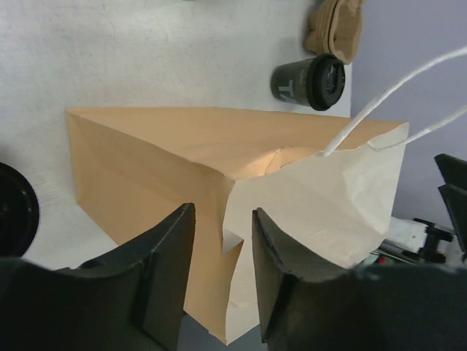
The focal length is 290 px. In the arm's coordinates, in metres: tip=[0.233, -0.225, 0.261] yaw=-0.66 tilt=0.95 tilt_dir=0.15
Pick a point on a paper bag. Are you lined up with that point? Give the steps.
Paper bag: at (144, 161)
Spot straight below the gripper: (222, 211)
Gap right in the picture ≈ -0.009 m
Gap up in the picture ≈ 0.018 m
Picture right, in the arm's axes = (cos(yaw), sin(yaw)) = (cos(-0.66), sin(-0.66)) = (0.790, -0.613)
Picture up, in the arm's axes = (-sin(yaw), cos(yaw)) = (0.613, 0.790)
Move = gap right × picture right + gap up × picture up = -0.009 × (0.790, -0.613) + 0.018 × (0.613, 0.790) = (0.004, 0.020) m
New position = tip + move = (0.233, -0.225) + (0.004, 0.020) = (0.237, -0.205) m
Distance to move = √(0.004² + 0.020²) = 0.02040 m
Lined up (within 0.02 m)? 0.02040 ≥ 0.02, so no
